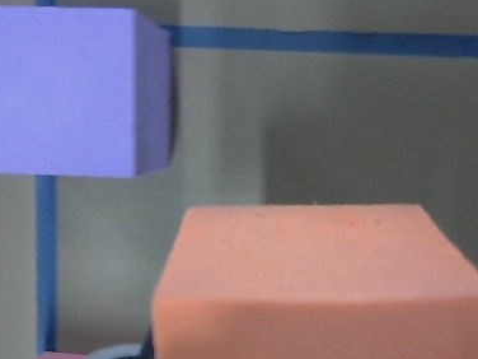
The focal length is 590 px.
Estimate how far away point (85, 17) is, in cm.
21.1
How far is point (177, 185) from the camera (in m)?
0.262
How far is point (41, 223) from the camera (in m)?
0.273
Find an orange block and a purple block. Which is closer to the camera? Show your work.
Orange block: pixel (327, 334), depth ≈ 10.6 cm
Purple block: pixel (73, 82), depth ≈ 21.3 cm
Comparison: 10.6 < 21.3
Closer: orange block
